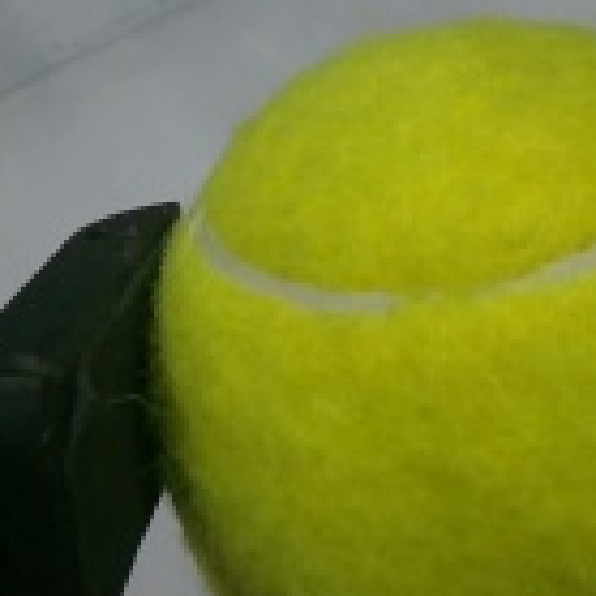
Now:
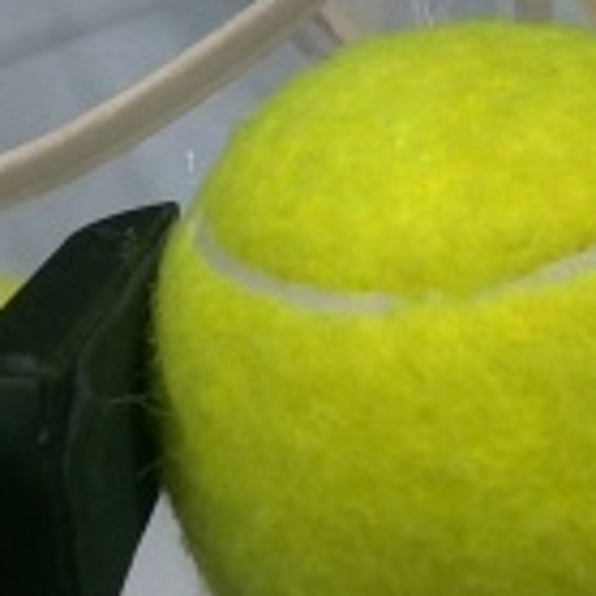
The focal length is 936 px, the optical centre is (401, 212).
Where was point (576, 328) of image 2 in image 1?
moved
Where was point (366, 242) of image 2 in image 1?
moved
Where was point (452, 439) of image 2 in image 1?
moved
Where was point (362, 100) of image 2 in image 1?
moved
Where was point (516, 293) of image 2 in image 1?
moved
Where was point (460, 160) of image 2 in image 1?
moved
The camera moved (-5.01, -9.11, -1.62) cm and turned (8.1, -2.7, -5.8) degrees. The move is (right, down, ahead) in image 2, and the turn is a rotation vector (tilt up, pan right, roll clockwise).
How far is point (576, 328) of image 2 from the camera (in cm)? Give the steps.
Match in image 1: it moved, so can't triangulate
Estimated depth ≈ 6.7 cm
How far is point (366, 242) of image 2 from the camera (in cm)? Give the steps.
Match in image 1: it moved, so can't triangulate
Estimated depth ≈ 7.1 cm
